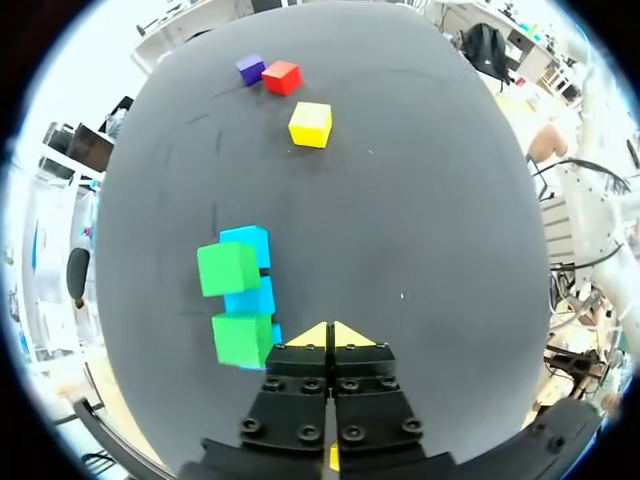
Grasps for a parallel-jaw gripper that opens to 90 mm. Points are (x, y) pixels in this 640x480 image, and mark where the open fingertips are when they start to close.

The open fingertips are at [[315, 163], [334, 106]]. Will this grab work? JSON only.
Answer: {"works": true}

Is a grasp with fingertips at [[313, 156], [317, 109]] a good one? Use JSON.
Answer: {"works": true}

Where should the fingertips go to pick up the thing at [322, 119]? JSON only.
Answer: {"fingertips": [[286, 127], [341, 134]]}

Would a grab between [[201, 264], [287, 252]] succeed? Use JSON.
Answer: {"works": true}

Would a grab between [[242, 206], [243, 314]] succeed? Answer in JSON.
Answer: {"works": false, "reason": "blocked"}

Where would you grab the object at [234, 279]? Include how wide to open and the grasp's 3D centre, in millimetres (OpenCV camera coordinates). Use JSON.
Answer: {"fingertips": [[200, 284], [293, 258]], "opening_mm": 80, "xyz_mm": [-63, 20, 140]}

